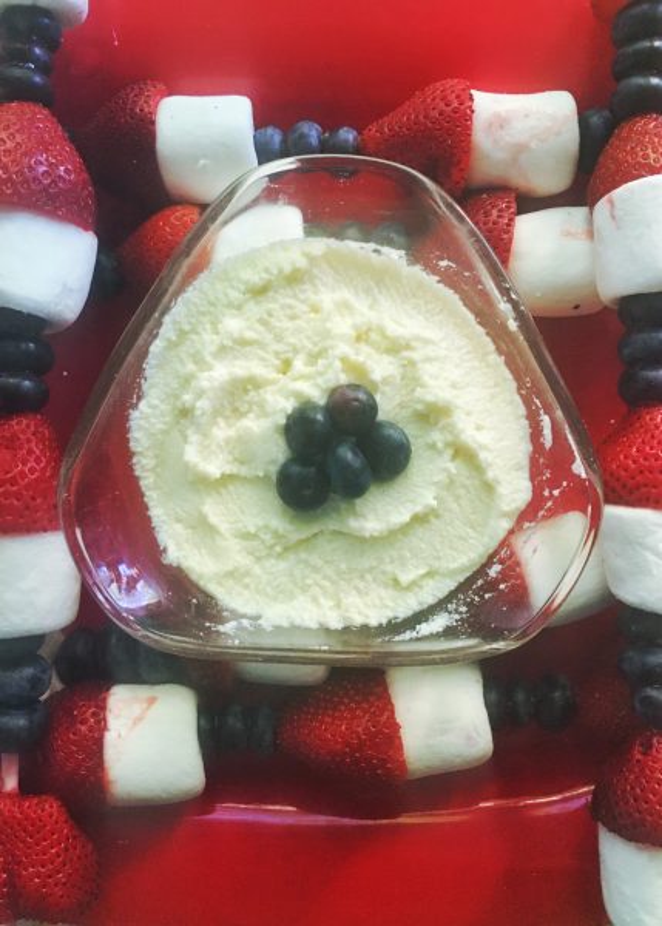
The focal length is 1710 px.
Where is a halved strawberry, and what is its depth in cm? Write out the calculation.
Location: (428, 133)
Edge pixels: (363, 153), (472, 119)
Apparent span = √((472 − 363)² + (153 − 119)²) = 114 px
Physical span ≈ 2.9 cm
Distance = focal length × physical span / apparent span = 1710 × 2.9 / 114 = 43.5 cm
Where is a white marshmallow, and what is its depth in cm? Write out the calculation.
Location: (151, 746)
Edge pixels: (150, 686), (153, 803)
Apparent span = √((153 − 150)² + (803 − 686)²) = 117 px
Physical span ≈ 2.9 cm
Distance = focal length × physical span / apparent span = 1710 × 2.9 / 117 = 42.4 cm
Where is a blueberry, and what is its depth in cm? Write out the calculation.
Location: (593, 138)
Edge pixels: (584, 173), (601, 110)
Apparent span = √((601 − 584)² + (173 − 110)²) = 65 px
Physical span ≈ 1.7 cm
Distance = focal length × physical span / apparent span = 1710 × 1.7 / 65 = 44.7 cm
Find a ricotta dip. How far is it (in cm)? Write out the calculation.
Location: (290, 363)
Edge pixels: (164, 323), (491, 551)
Apparent span = √((491 − 164)² + (551 − 323)²) = 399 px
Physical span ≈ 9.8 cm
Distance = focal length × physical span / apparent span = 1710 × 9.8 / 399 = 42.0 cm
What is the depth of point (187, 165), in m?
0.439
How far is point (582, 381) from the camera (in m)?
0.459
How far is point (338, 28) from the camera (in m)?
0.456
